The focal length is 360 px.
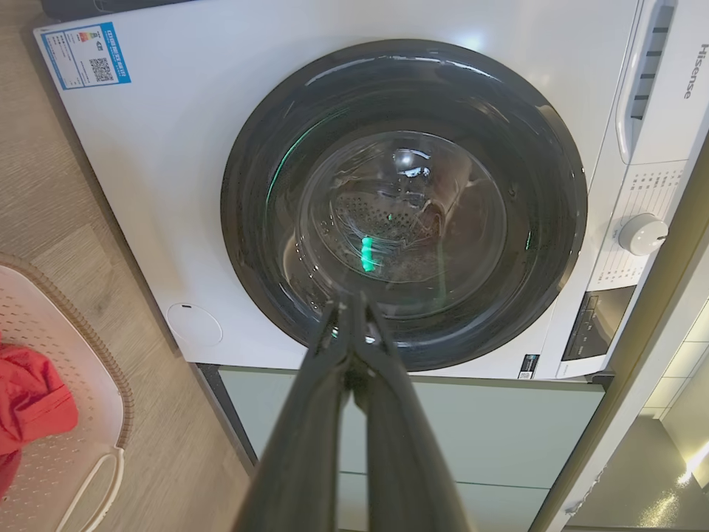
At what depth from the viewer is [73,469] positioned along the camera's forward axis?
0.413m

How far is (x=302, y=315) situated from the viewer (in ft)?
1.920

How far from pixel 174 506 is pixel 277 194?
74.1cm

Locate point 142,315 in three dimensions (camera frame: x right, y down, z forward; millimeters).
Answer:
(-397, 92, 679)

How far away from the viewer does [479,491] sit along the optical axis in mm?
958

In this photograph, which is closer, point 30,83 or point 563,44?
point 563,44

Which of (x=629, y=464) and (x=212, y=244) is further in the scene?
(x=629, y=464)

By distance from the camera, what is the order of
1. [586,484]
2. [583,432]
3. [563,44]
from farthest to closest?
1. [586,484]
2. [583,432]
3. [563,44]

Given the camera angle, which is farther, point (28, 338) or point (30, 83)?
point (30, 83)

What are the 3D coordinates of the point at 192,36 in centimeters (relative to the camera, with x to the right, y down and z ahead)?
(-18.8, -26.6, 40.6)

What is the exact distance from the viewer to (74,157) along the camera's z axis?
531 millimetres

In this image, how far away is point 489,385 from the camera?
692 millimetres

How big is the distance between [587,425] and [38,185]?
1.061 m

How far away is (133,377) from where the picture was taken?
65.9cm

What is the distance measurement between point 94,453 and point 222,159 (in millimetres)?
393

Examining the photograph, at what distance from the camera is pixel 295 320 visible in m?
0.589

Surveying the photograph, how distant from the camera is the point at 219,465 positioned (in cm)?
97.0

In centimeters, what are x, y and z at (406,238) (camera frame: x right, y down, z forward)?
(7.8, -4.1, 53.8)

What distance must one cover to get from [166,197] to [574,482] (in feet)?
3.487

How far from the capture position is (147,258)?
0.615 meters

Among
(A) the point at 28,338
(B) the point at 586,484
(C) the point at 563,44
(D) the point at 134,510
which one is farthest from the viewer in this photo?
(B) the point at 586,484

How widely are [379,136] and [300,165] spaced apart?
110 millimetres

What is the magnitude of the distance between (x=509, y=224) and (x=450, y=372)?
0.317 metres
